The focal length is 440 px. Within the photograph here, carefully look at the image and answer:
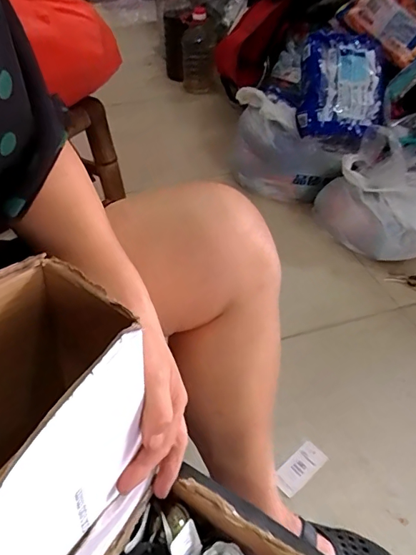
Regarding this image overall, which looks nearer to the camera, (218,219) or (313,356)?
(218,219)

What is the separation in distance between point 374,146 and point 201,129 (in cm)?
84.8

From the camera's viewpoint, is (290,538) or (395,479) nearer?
(290,538)

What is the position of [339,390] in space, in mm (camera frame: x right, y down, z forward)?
(240, 206, 812)

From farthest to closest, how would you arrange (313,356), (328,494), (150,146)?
(150,146)
(313,356)
(328,494)

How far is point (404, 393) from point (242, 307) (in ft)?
1.682

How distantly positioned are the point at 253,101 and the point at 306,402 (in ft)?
2.354

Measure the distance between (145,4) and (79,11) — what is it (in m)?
1.689

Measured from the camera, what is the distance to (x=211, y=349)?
1.427 ft

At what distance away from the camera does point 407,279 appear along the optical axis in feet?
3.146

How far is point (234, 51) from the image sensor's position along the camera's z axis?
4.233ft

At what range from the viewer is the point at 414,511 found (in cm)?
62.4

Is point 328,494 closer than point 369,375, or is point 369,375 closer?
point 328,494

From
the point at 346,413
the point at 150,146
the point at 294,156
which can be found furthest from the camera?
the point at 150,146

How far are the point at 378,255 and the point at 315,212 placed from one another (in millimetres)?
210

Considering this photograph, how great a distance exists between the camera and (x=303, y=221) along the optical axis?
112.3cm

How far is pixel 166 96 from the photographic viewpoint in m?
1.832

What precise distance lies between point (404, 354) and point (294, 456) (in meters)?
0.314

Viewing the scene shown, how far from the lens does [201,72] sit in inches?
61.75

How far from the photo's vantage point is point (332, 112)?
3.106 feet

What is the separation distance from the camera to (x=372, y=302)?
0.957 m

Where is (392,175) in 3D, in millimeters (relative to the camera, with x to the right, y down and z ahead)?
(392, -217, 947)

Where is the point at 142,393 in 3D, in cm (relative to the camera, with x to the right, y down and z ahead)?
(-4.7, 8.3, 31.8)
